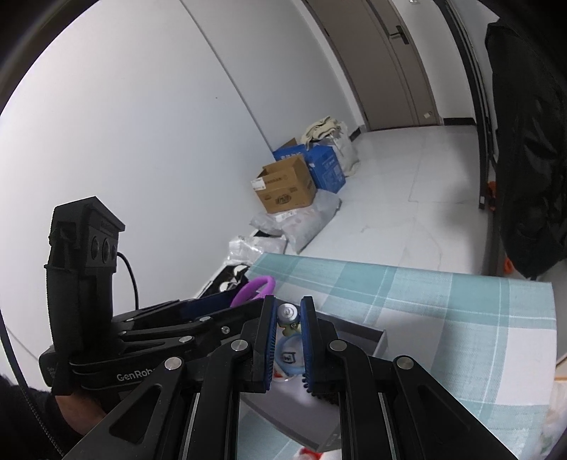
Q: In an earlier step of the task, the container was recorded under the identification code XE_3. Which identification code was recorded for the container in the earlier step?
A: The container was recorded under the identification code XE_3.
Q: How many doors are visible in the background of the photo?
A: One door
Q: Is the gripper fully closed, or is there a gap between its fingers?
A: Partly open, with a gap
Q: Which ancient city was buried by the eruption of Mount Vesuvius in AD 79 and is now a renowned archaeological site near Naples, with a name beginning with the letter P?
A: Pompeii
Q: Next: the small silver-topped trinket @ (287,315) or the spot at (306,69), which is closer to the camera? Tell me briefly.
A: Pretty sure it's the small silver-topped trinket @ (287,315).
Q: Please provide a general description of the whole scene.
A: A black robotic gripper is positioned above a table with a teal-and-white checked covering, with a grey open container beneath it. In the background, a brown cardboard box, a blue box and plastic bags rest on a pale tiled floor beside a white wall, and a closed grey-brown door stands beyond.
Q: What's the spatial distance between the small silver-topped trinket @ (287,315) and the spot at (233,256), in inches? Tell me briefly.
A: Looks like 39.5 inches.
